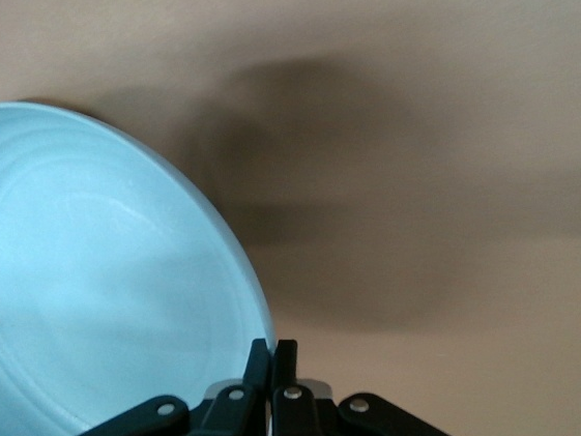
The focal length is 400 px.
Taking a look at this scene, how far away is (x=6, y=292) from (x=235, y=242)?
11.2cm

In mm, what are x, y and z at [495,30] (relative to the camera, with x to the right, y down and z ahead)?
(105, -96, 199)

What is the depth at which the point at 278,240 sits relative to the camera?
0.970 ft

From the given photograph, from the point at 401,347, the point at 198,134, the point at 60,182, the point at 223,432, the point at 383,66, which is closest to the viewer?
the point at 223,432

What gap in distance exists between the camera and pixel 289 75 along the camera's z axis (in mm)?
238

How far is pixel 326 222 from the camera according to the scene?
0.278 metres

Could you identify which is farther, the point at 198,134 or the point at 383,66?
the point at 198,134

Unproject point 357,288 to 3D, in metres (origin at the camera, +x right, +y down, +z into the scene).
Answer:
(0.050, 0.052, 0.298)

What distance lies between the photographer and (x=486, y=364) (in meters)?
0.299

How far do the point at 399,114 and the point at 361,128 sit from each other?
23mm

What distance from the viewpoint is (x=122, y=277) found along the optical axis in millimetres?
179

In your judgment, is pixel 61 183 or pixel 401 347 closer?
pixel 61 183

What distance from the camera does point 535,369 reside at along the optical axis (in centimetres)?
28.9

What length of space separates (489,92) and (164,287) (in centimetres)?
19.6

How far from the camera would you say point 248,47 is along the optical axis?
0.778 feet

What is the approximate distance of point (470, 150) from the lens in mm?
230

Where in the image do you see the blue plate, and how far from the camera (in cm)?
(102,284), 18.0 cm

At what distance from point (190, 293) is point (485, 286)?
0.650ft
